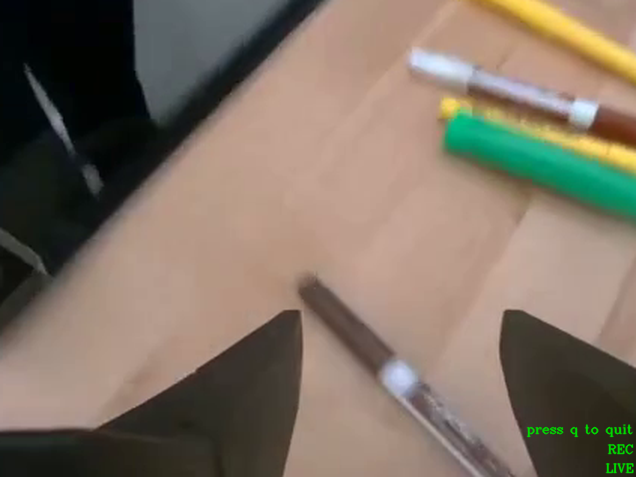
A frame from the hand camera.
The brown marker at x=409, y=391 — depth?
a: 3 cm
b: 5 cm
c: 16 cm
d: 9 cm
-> c: 16 cm
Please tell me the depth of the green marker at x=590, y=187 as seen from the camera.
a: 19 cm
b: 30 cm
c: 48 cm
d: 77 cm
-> a: 19 cm
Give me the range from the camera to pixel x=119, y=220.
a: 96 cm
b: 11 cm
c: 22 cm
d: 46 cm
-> c: 22 cm
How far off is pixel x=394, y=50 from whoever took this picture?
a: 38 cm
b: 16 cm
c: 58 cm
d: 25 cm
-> d: 25 cm
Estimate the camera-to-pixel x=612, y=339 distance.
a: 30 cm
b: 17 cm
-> b: 17 cm
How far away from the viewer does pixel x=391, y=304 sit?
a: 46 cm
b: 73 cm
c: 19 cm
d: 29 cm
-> c: 19 cm
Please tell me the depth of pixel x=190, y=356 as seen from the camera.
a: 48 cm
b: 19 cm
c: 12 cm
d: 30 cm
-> b: 19 cm
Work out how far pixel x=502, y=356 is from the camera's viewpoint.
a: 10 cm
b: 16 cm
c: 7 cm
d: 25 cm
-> a: 10 cm
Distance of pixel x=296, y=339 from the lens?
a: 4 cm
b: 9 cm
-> b: 9 cm
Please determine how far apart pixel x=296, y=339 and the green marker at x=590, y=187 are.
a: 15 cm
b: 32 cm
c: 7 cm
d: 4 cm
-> a: 15 cm
